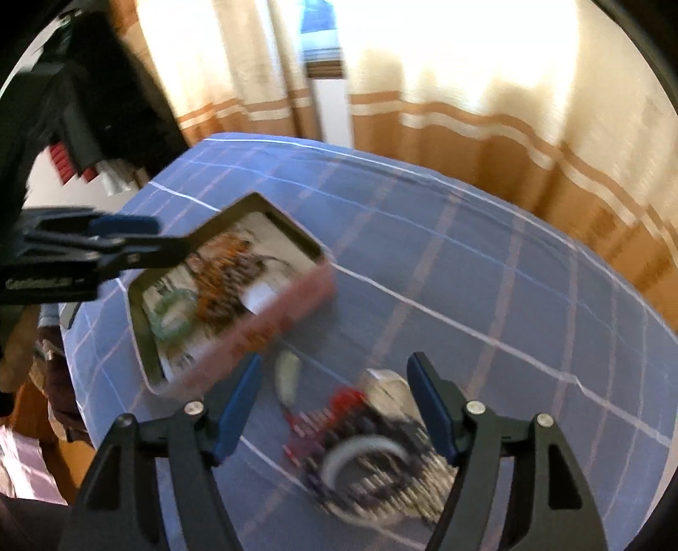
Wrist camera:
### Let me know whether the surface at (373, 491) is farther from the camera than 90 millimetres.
yes

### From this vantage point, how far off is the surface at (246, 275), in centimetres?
The camera is 25.2 centimetres from the surface at (246, 275).

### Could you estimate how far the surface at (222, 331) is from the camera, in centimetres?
The camera is 23.7 centimetres from the surface at (222, 331).

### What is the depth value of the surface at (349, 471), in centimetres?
Depth: 16.1 centimetres.

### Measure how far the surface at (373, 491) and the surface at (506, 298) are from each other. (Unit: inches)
Somewhere around 8.2 inches.

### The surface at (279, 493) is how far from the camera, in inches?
I'd estimate 6.1 inches.

